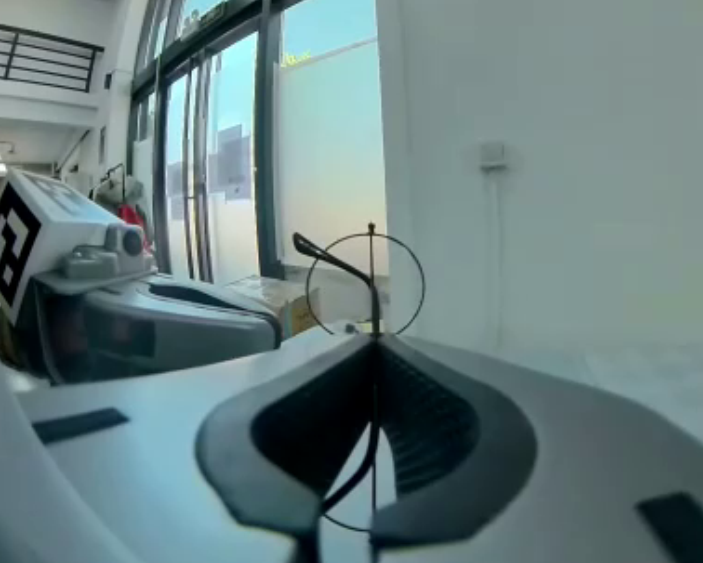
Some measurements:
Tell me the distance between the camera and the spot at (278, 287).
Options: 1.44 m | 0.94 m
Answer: 1.44 m
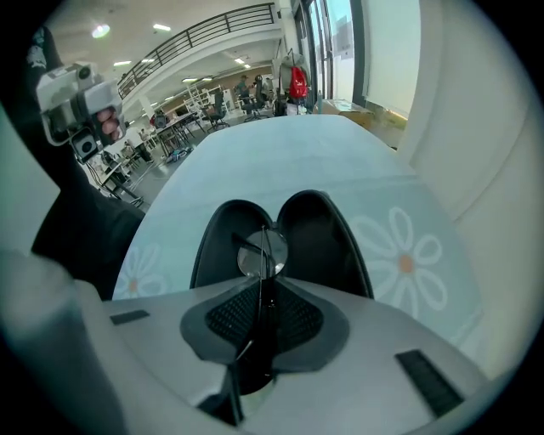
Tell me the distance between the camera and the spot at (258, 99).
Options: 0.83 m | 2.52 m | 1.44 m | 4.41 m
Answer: 2.52 m
